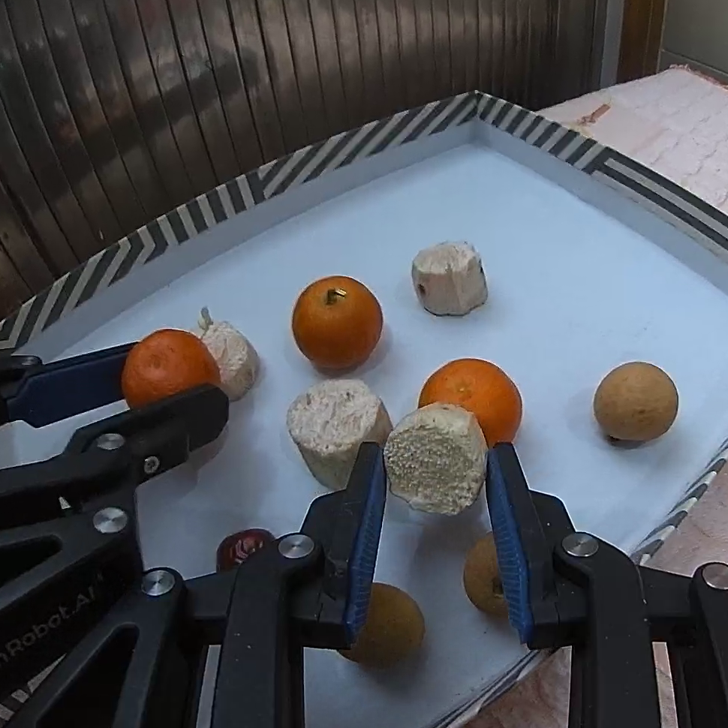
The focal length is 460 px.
Q1. To keep a napkin apart from the orange at (476,385), which side of the photo, left or right, should it be placed on?
A1. left

Q2. Tapping the orange at (476,385) on its right edge sends it which way, toward the centre or away from the centre of the image?
A2. toward the centre

